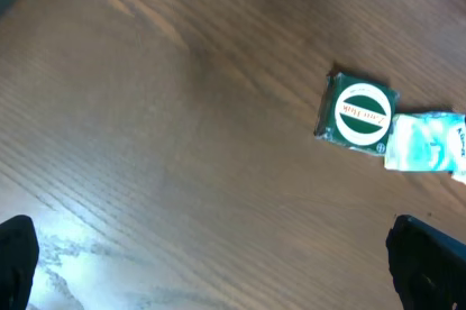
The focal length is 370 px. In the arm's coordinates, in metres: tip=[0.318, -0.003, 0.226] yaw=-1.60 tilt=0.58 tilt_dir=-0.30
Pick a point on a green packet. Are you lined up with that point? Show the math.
Green packet: at (359, 101)
Going straight down, the gripper lands at: (161, 172)
Offset right in the picture ≈ 0.175 m
Offset up in the picture ≈ 0.066 m
Picture right, in the arm's axes = (cos(yaw), sin(yaw)) = (cos(-1.60), sin(-1.60)) = (-0.029, -1.000)
Picture up, in the arm's axes = (-sin(yaw), cos(yaw)) = (1.000, -0.029)
Move = offset right × picture right + offset up × picture up = 0.175 × (-0.029, -1.000) + 0.066 × (1.000, -0.029) = (0.061, -0.177) m
Goal = tip + move = (0.318, -0.003) + (0.061, -0.177) = (0.379, -0.180) m
Distance to move = √(0.061² + (-0.177)²) = 0.187 m
Lined up (within 0.02 m)? 0.187 ≥ 0.02, so no
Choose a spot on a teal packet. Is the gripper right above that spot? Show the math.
Teal packet: at (427, 145)
Going straight down, the gripper lands at: (161, 172)
Offset right in the picture ≈ 0.239 m
Offset up in the picture ≈ 0.027 m
Picture right, in the arm's axes = (cos(yaw), sin(yaw)) = (cos(-1.60), sin(-1.60)) = (-0.029, -1.000)
Picture up, in the arm's axes = (-sin(yaw), cos(yaw)) = (1.000, -0.029)
Move = offset right × picture right + offset up × picture up = 0.239 × (-0.029, -1.000) + 0.027 × (1.000, -0.029) = (0.020, -0.240) m
Goal = tip + move = (0.318, -0.003) + (0.020, -0.240) = (0.338, -0.243) m
Distance to move = √(0.020² + (-0.240)²) = 0.241 m
Lined up (within 0.02 m)? 0.241 ≥ 0.02, so no
